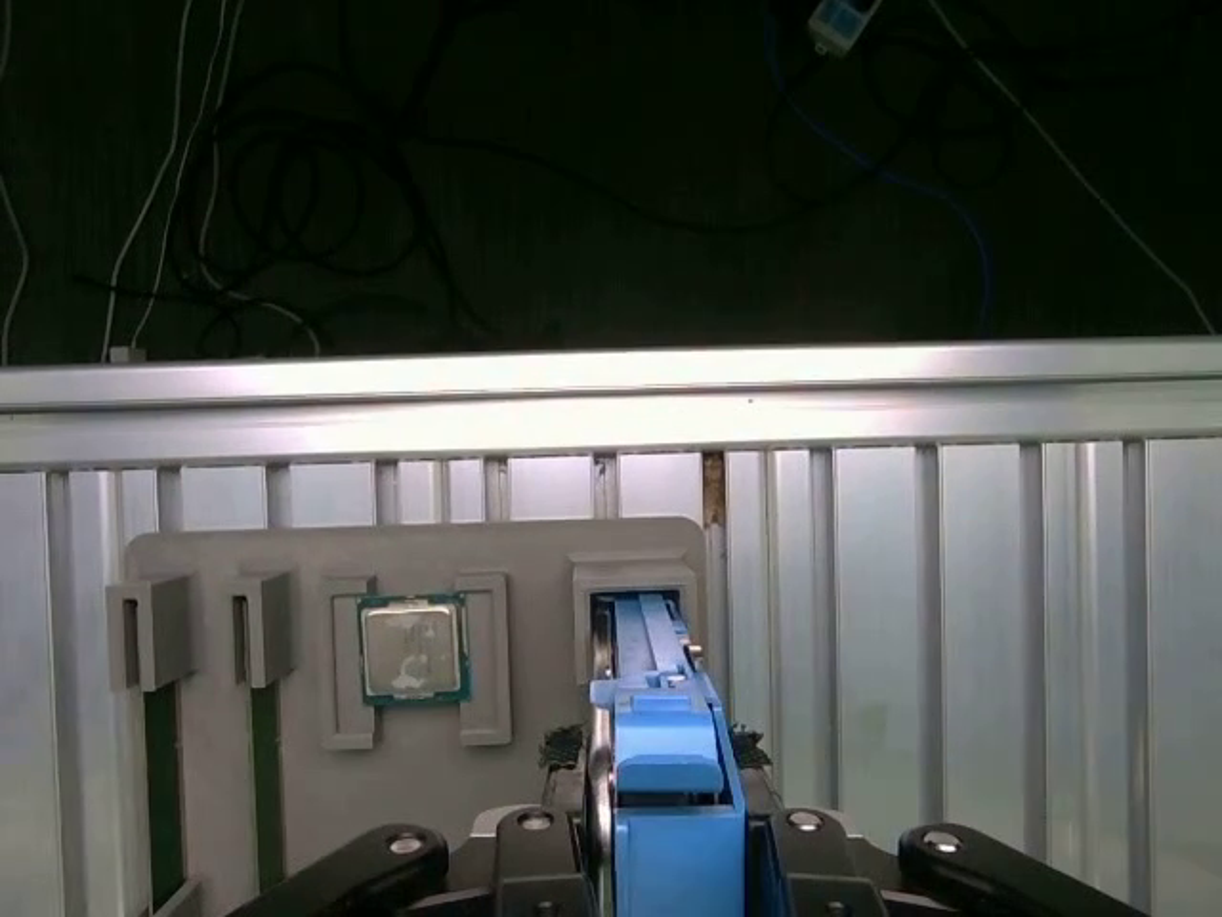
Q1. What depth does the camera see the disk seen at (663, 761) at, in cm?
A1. About 12.4cm.

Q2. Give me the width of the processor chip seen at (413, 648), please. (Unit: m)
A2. About 0.036m.

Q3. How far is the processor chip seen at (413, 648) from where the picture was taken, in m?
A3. About 0.256m.

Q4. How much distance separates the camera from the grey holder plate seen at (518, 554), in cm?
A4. About 26.8cm.

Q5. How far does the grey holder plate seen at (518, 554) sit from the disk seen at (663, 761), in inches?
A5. About 6.0in.

